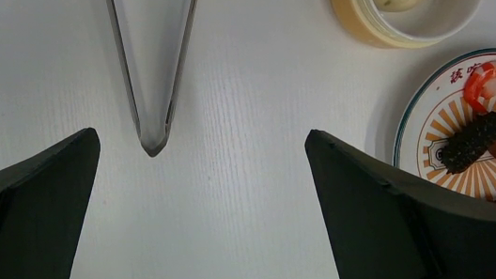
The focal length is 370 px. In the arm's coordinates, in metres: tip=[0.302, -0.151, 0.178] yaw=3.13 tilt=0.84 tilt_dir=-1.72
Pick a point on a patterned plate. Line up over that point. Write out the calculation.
Patterned plate: at (437, 112)
Spot straight below the gripper: (177, 108)
Gap right in the picture: about 0.247 m
Gap up in the picture: about -0.004 m
Picture right, in the arm's axes = (cos(yaw), sin(yaw)) = (cos(3.13), sin(3.13)) = (-1.000, 0.012)
Picture up, in the arm's axes = (-sin(yaw), cos(yaw)) = (-0.012, -1.000)
Move = gap right * picture right + gap up * picture up = 0.247 * (-1.000, 0.012) + (-0.004) * (-0.012, -1.000) = (-0.247, 0.007) m
New position = tip + move = (0.302, -0.151) + (-0.247, 0.007) = (0.055, -0.144) m
Distance to move = sqrt((-0.247)^2 + 0.007^2) = 0.247 m
Lined up already (within 0.02 m)? 0.247 >= 0.02, so no
